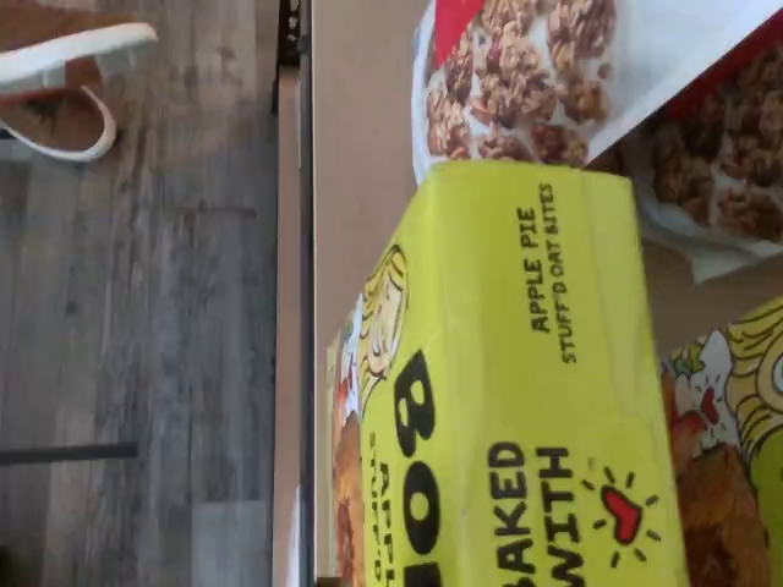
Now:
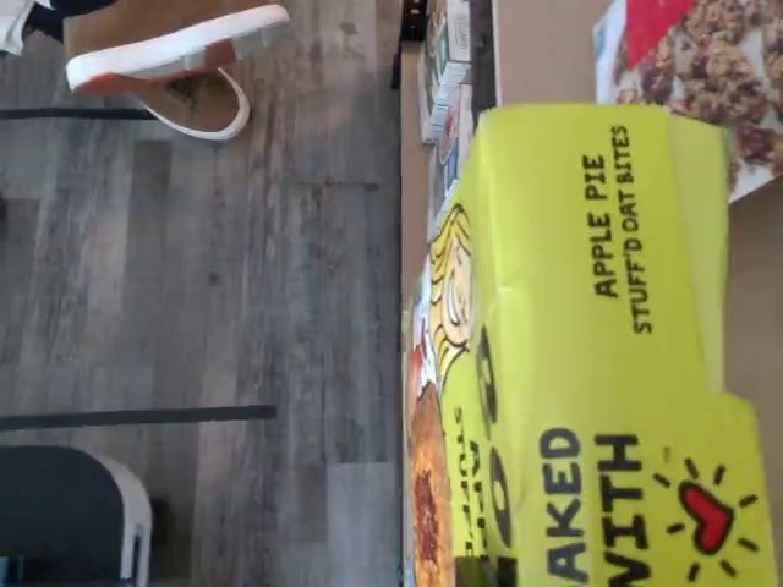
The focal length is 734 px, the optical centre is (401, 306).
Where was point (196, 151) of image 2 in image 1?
[57, 172]
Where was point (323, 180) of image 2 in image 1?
[197, 205]
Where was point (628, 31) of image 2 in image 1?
[436, 30]
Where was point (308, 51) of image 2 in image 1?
[183, 74]
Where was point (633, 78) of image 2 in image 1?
[439, 78]
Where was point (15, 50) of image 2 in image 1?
out of view
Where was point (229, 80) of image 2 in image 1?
[94, 98]
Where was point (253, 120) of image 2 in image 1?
[122, 141]
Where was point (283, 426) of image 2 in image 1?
[144, 465]
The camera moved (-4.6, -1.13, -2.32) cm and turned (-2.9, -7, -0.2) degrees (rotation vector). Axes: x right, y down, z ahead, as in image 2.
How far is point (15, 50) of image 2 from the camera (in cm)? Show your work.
In image 1: out of view, so can't triangulate
Depth: about 101.5 cm
